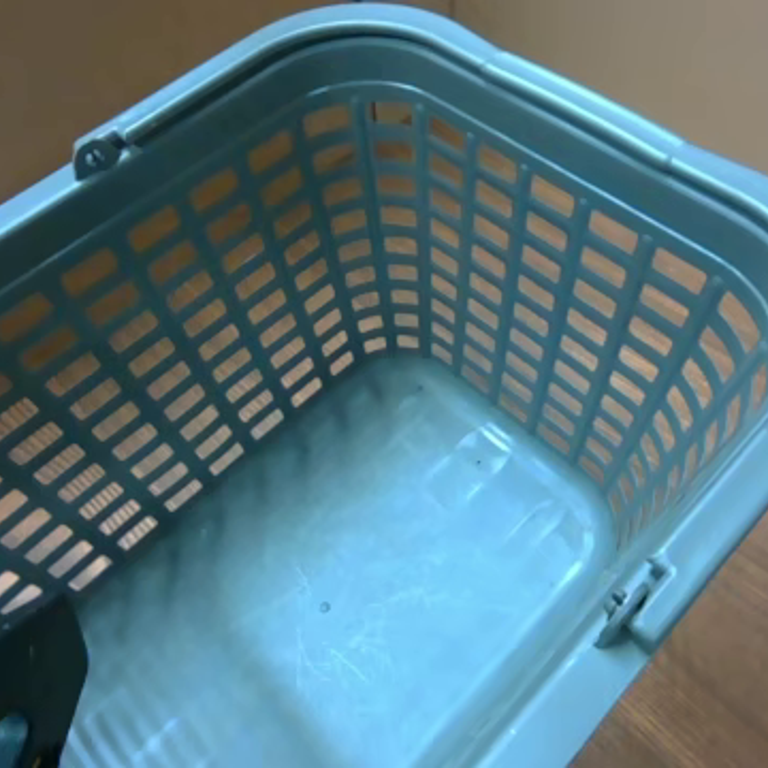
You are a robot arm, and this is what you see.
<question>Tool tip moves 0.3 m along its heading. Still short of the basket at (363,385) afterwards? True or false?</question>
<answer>true</answer>
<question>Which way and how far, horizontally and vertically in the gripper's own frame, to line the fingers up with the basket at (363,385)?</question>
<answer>53 mm left and 156 mm down</answer>
